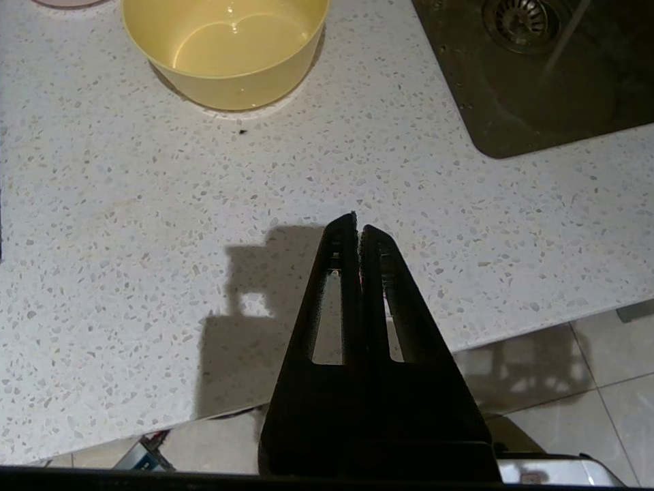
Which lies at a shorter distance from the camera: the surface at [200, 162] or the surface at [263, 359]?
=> surface at [263, 359]
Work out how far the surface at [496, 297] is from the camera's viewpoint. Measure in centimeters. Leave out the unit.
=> 24.3
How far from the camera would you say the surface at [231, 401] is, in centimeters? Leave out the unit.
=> 22.5
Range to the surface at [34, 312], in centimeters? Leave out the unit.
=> 23.9
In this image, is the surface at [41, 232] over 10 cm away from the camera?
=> yes
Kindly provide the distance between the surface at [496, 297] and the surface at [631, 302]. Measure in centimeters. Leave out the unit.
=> 7.5
